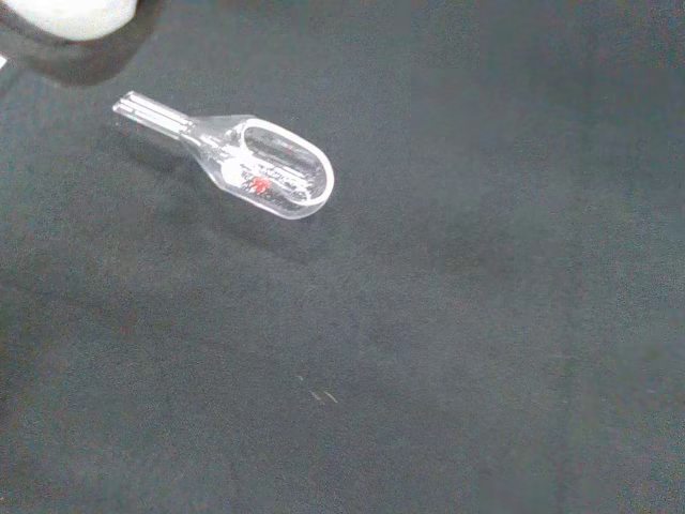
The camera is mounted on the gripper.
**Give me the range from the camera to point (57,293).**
10.4 inches.

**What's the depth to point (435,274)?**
11.9 inches.

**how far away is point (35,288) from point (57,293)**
0.3 inches.

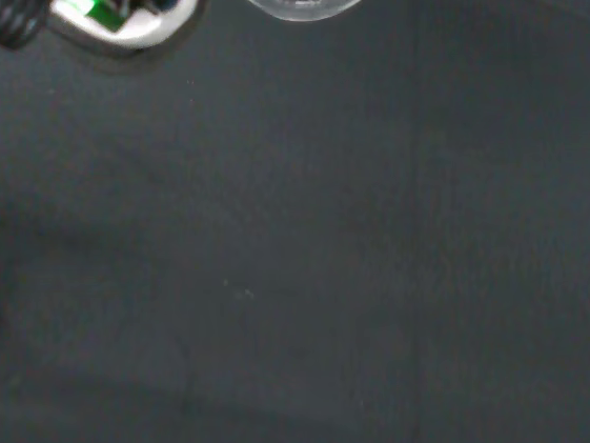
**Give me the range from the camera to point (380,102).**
17.8 inches.

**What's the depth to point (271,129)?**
16.1 inches.

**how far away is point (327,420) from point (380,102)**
9.0 inches.

